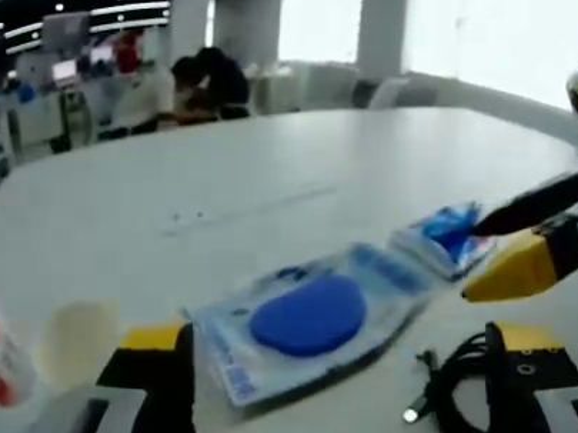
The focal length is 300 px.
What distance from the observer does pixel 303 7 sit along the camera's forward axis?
11.073 feet

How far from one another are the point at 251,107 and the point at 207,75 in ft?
1.627

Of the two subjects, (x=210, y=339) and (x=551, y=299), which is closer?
(x=210, y=339)

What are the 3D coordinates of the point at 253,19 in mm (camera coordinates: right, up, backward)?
(-732, 3297, -4350)

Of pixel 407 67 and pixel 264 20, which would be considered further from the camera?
pixel 264 20

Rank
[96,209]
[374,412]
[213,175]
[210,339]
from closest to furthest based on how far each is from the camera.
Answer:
[374,412]
[210,339]
[96,209]
[213,175]

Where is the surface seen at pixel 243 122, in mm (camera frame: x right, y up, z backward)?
(-157, 306, -960)

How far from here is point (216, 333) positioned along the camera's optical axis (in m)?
0.224

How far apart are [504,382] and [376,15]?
3230mm

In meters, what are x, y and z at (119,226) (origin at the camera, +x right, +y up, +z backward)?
(-0.252, -0.018, -0.397)

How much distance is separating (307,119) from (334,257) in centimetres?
79.6

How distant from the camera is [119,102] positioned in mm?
1828

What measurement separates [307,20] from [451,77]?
2.237 m

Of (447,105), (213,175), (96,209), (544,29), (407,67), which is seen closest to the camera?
(96,209)

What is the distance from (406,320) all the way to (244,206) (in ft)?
0.936

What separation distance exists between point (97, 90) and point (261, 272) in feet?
7.881

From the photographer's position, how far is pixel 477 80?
1.905 metres

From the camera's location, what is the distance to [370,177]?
558 mm

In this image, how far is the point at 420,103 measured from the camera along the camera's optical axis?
7.847 feet

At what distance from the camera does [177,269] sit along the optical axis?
1.065 feet

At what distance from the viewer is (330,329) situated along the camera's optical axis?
0.241 m

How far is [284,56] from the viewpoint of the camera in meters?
3.957

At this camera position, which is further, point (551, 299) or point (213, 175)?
point (213, 175)
